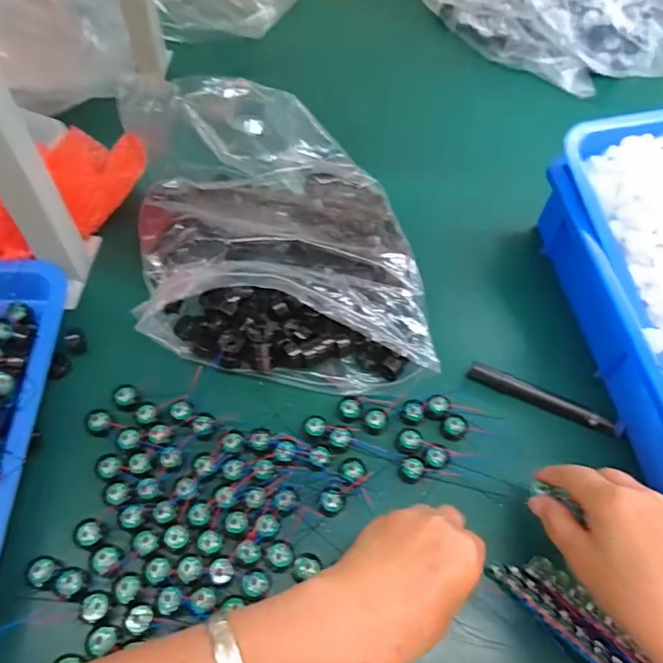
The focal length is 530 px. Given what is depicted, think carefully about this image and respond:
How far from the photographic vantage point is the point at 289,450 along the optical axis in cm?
40.6

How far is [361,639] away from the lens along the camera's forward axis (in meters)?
0.249

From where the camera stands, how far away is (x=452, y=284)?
3.391 ft

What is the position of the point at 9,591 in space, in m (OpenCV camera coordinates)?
(-0.211, 0.171, 0.337)

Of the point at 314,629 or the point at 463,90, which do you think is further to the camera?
the point at 463,90

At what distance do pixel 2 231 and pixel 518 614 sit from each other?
0.507m

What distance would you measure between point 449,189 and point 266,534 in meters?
0.817

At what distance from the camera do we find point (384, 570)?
0.273 metres

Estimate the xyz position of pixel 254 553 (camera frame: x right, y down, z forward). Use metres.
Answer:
(-0.055, 0.159, 0.367)

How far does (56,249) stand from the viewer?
463 millimetres

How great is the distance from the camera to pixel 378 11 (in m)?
0.922

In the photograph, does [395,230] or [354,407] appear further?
[395,230]

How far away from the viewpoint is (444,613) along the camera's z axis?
270 mm

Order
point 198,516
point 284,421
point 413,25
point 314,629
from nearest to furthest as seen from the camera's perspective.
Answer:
point 314,629
point 198,516
point 284,421
point 413,25

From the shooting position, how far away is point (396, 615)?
0.850 ft

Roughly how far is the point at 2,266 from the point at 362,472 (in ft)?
1.106

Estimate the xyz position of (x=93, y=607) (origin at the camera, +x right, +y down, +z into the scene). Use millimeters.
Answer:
(-157, 183, 338)

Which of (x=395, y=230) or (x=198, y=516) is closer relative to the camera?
(x=198, y=516)

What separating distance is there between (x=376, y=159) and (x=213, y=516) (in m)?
0.846

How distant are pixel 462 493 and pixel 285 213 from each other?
0.314 m

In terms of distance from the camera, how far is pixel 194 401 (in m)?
0.431

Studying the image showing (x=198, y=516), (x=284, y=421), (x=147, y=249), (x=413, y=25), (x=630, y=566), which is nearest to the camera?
(x=630, y=566)

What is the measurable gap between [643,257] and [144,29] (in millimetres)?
586
